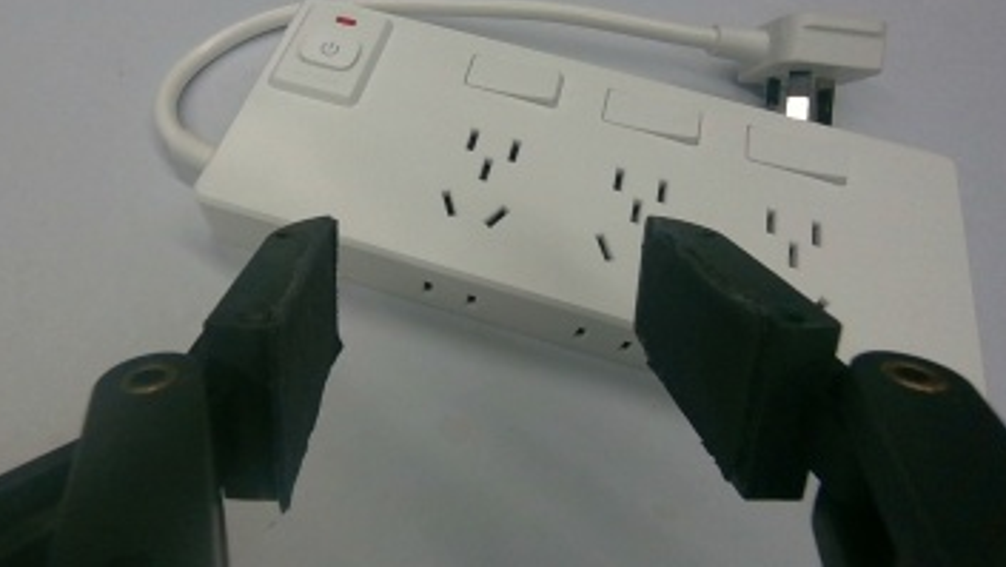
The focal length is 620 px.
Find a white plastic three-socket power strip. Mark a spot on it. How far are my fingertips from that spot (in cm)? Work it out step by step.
Where the fingertips would meet: pixel (481, 260), depth ≈ 11.2 cm
White plastic three-socket power strip: pixel (488, 155), depth ≈ 18.3 cm
Ahead = object depth − fingertip depth = 18.3 − 11.2 = 7.1 cm
Right of the fingertips ≈ 0.8 cm
Down from the fingertips ≈ -2.7 cm
Total distance = √(ahead² + right² + down²) = √(7.1² + 0.8² + (-2.7)²) = 7.6 cm
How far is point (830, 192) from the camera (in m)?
0.181
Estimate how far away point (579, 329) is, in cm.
17.2
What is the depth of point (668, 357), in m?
0.091
